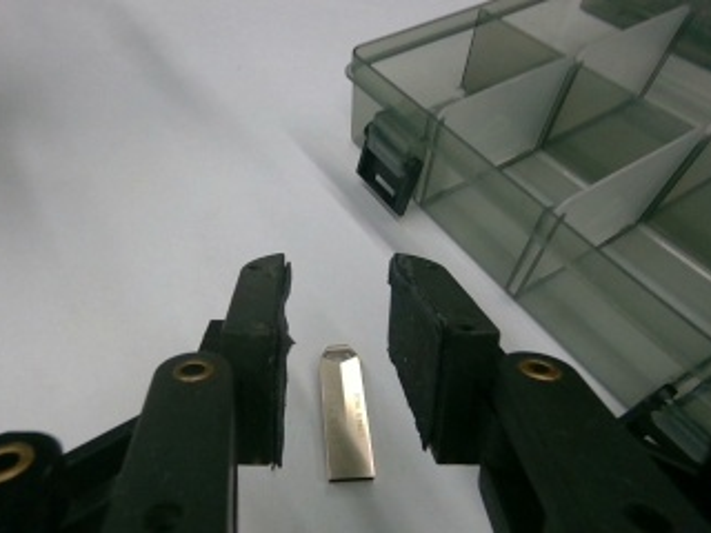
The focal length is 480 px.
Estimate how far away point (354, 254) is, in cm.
17.3
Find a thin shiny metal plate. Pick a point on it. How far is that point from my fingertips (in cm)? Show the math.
Where the fingertips would meet: at (337, 294), depth ≈ 11.2 cm
Thin shiny metal plate: at (349, 463), depth ≈ 12.7 cm
Ahead = object depth - fingertip depth = 12.7 - 11.2 = 1.5 cm
Right of the fingertips ≈ 0.5 cm
Down from the fingertips ≈ 4.6 cm
Distance = √(ahead² + right² + down²) = √(1.5² + 0.5² + 4.6²) = 4.9 cm
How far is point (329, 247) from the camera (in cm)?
17.5
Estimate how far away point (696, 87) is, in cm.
20.0
